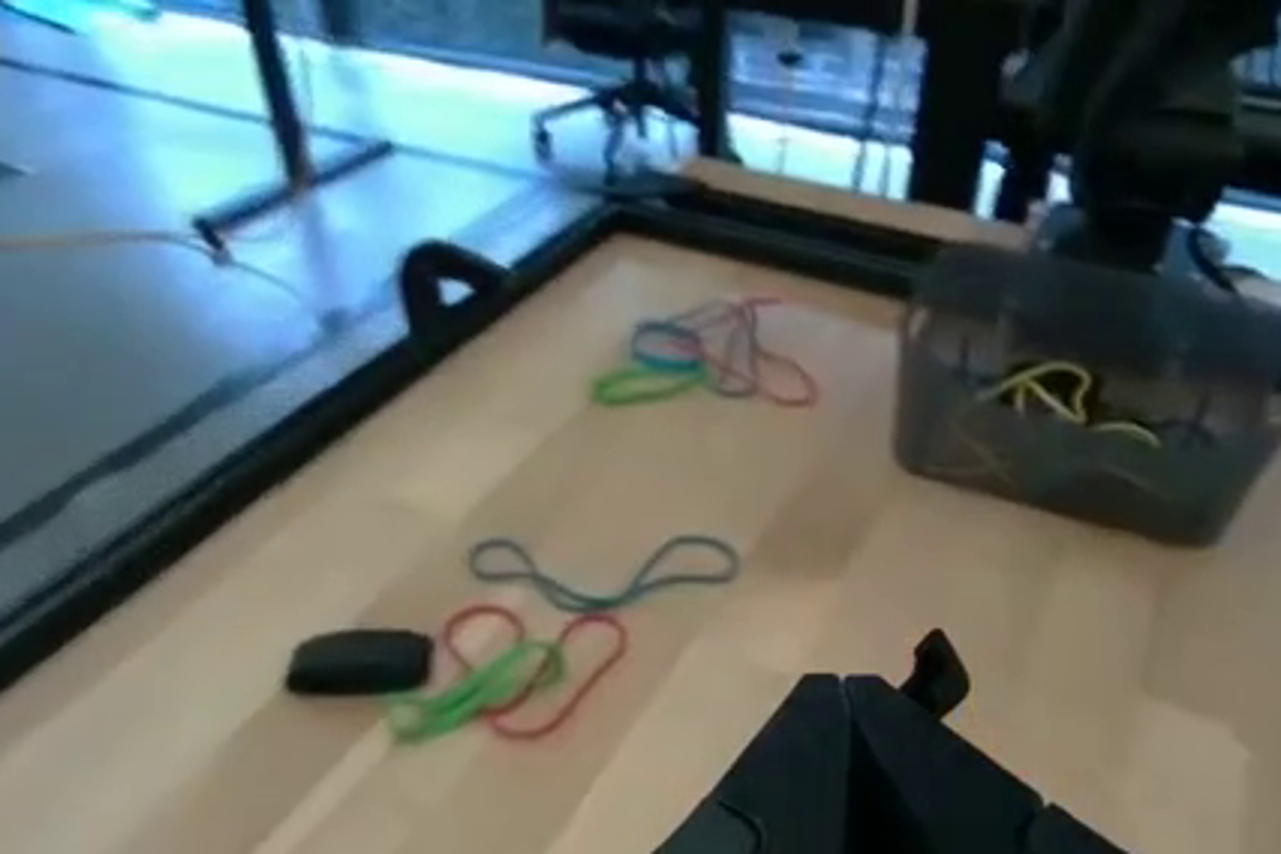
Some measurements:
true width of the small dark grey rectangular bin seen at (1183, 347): 18.3cm
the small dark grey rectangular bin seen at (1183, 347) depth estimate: 56.1cm
